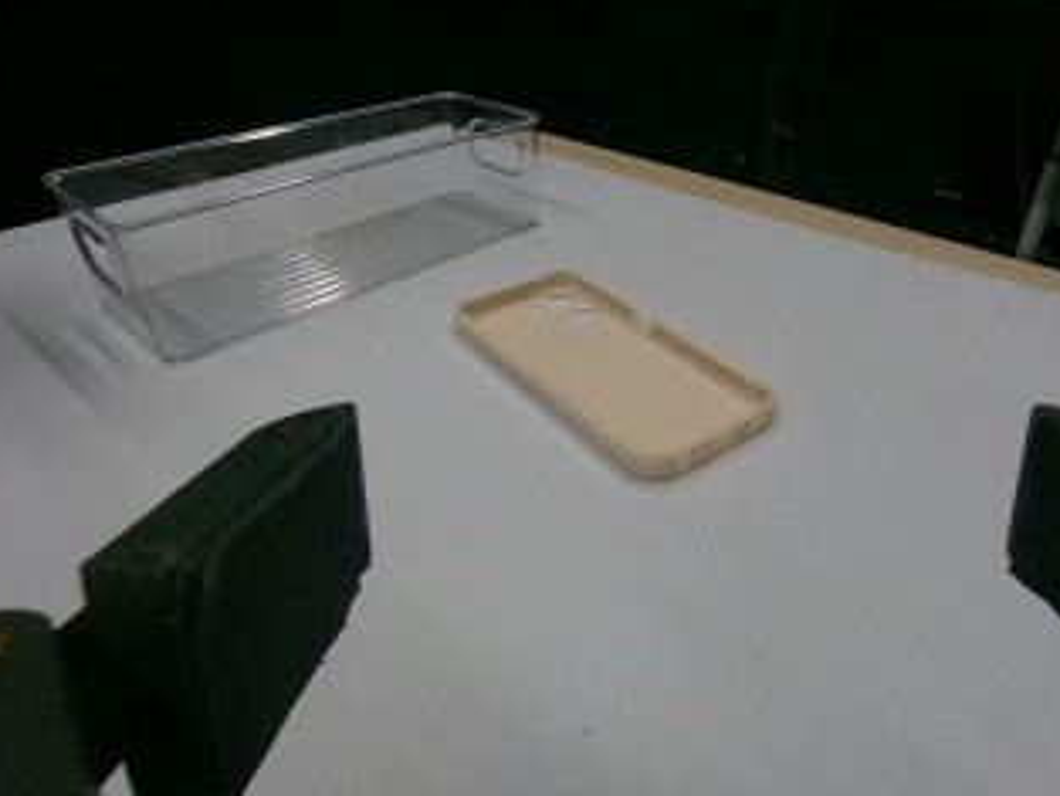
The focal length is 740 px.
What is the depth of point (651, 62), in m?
1.65
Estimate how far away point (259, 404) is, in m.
0.33
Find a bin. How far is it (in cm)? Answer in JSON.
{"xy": [286, 215], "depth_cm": 38.1}
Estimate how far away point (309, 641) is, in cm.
7.3
